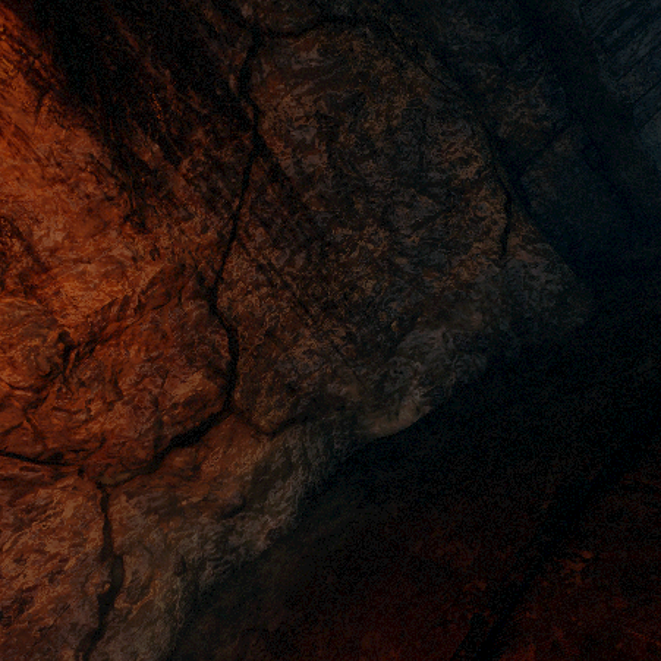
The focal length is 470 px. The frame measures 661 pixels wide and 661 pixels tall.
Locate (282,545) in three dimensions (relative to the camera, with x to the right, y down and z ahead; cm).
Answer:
(-43, 181, 394)

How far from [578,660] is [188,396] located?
2.62 metres

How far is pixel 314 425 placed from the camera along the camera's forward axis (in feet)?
14.2

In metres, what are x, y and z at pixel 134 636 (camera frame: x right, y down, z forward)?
(-1.48, 2.29, 3.39)

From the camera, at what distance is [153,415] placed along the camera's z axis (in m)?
3.29

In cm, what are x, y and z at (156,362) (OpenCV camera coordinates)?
(-126, 23, 323)

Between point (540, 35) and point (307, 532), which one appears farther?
point (540, 35)

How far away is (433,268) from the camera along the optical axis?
4336 mm

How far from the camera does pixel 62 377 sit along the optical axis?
284 centimetres

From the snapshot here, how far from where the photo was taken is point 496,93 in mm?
4749

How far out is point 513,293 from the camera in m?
4.31

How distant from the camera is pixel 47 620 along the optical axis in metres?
3.11

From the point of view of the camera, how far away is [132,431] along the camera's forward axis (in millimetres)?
3183

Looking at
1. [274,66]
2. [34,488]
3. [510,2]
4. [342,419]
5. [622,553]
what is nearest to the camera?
[622,553]

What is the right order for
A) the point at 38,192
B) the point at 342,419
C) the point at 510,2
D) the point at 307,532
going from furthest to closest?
the point at 510,2 → the point at 342,419 → the point at 307,532 → the point at 38,192

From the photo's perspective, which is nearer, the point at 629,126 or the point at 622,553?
the point at 622,553

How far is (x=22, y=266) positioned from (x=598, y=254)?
524 cm

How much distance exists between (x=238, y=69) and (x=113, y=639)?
14.3 ft

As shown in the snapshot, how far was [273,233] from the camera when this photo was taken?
12.6ft

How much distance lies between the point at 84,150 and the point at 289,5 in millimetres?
2034

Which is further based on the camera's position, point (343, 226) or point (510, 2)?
point (510, 2)

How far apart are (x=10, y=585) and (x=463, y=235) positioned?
4.48 meters

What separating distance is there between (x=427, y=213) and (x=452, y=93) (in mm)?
1129
